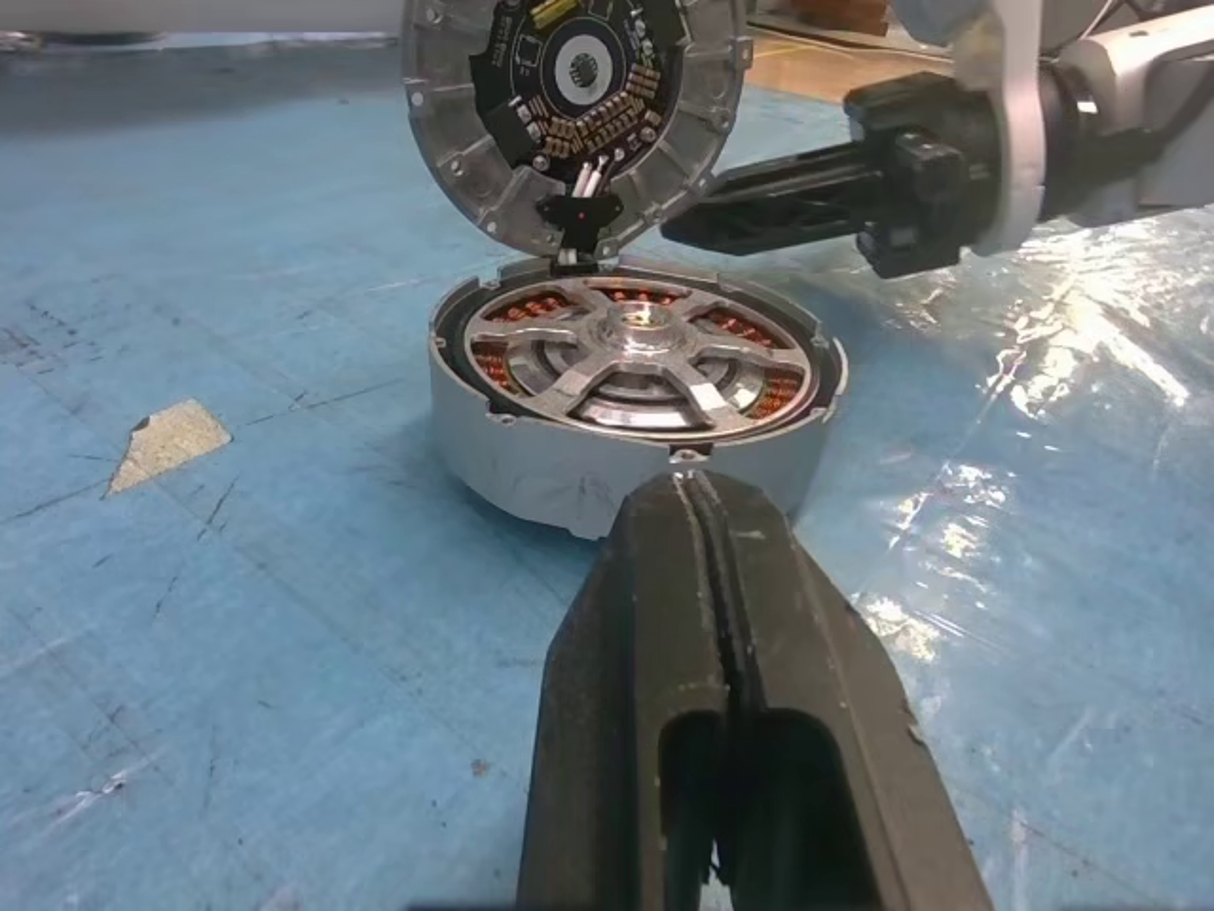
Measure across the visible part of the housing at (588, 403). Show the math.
Real span: about 8.5 cm
Opposite edges: (432, 406), (839, 399)
Span in the image = sqrt((839 - 432)^2 + (406 - 399)^2) = 407 px
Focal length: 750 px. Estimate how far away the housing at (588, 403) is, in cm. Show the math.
Depth = focal length * real span / span in the image = 750 * 8.5 / 407 = 15.7 cm
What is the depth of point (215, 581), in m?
0.141
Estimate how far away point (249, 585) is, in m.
0.141
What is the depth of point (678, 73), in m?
0.180
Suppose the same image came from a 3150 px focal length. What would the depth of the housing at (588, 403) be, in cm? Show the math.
Depth = focal length * real span / span in the image = 3150 * 8.5 / 407 = 65.8 cm
